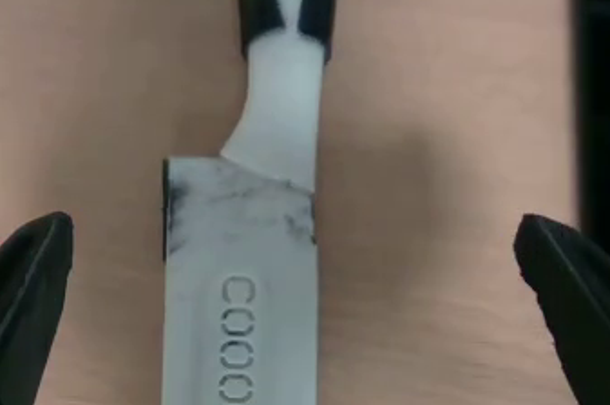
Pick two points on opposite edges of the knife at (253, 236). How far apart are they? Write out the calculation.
True size: about 4.3 cm
Edge pixels: (163, 233), (315, 239)
Size in pixels = sqrt((315 - 163)^2 + (239 - 233)^2) = 152 px
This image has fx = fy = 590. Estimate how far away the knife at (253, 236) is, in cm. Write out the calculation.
Distance = focal length * true size / size in pixels = 590 * 4.3 / 152 = 16.7 cm
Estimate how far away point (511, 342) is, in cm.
19.3
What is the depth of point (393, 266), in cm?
19.6
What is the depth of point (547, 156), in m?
0.206
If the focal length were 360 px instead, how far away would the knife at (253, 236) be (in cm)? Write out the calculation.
Distance = focal length * true size / size in pixels = 360 * 4.3 / 152 = 10.2 cm
